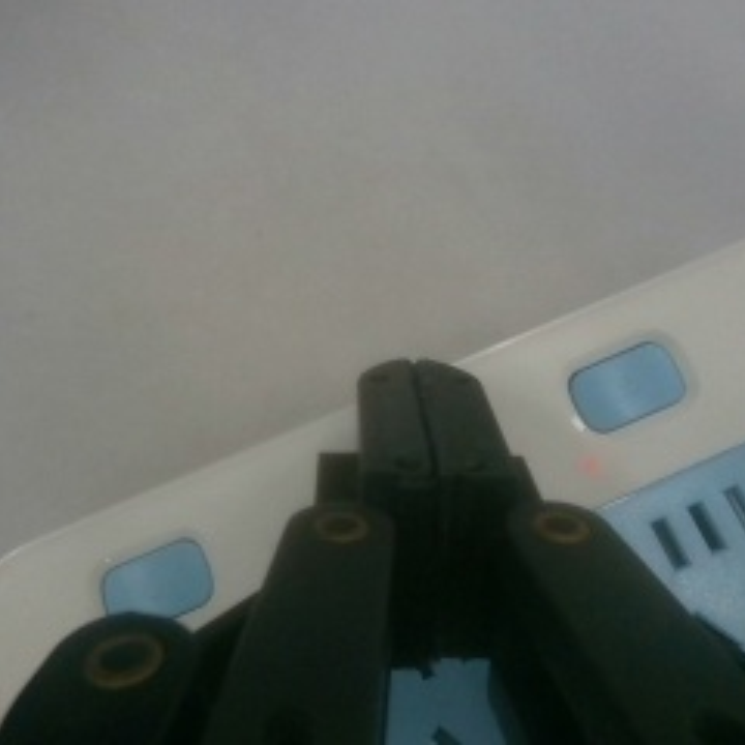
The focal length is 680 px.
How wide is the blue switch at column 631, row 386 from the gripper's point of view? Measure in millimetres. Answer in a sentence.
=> Side to side, the width of the blue switch at column 631, row 386 is about 11mm.
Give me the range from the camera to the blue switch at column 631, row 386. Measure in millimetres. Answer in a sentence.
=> Measured from the camera, the blue switch at column 631, row 386 is 112mm away.
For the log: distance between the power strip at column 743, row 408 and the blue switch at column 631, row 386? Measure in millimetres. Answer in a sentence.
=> A string stretched from the power strip at column 743, row 408 to the blue switch at column 631, row 386 would measure 18mm.
